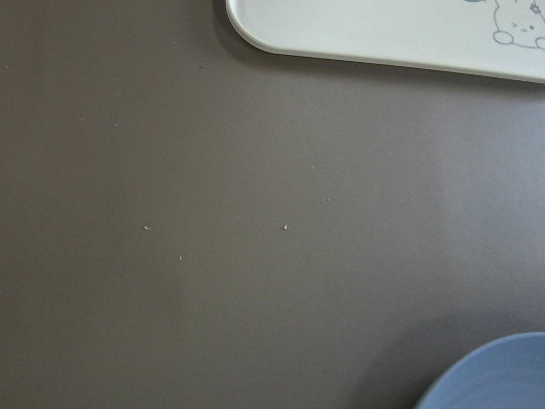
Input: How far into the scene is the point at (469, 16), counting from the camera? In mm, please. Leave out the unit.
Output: 378
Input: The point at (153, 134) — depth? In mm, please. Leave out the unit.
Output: 282
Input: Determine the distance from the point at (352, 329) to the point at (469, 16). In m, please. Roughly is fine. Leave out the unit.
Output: 0.27
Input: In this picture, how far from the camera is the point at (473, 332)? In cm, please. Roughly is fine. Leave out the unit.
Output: 31
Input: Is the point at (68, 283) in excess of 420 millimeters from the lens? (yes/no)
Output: no
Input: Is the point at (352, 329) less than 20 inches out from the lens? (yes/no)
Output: yes
